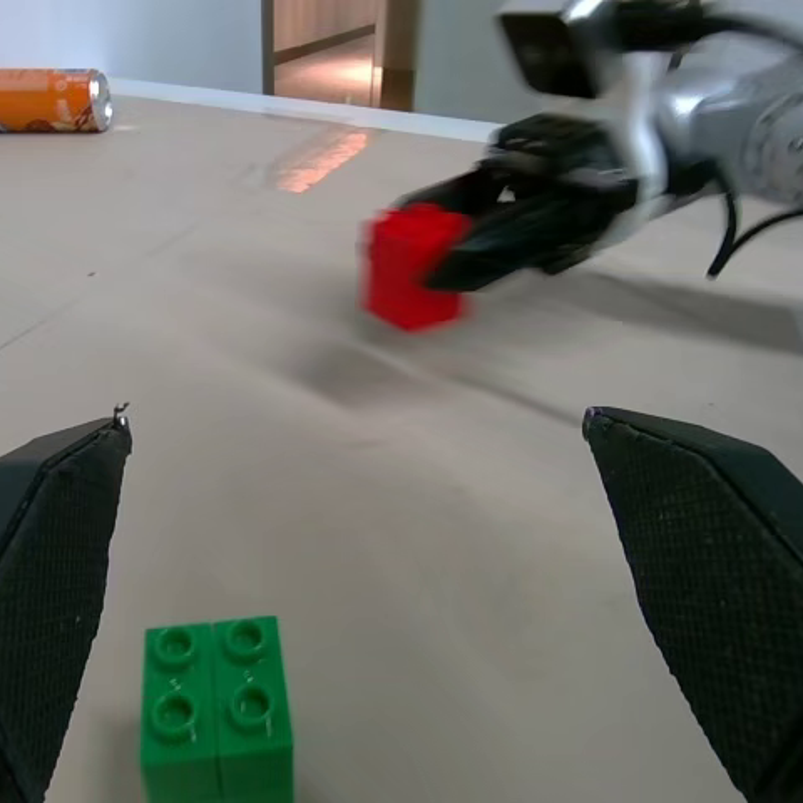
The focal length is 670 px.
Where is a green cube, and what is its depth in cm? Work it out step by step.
Location: (208, 733)
Edges: (141, 709), (288, 709)
Size in the image = 288 - 141 = 147 px
Actual size ≈ 3.1 cm
Distance = focal length · actual size / size in the image = 670 · 3.1 / 147 = 14.1 cm
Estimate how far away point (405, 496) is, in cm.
24.2
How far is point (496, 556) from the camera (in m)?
0.219
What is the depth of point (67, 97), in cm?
62.5
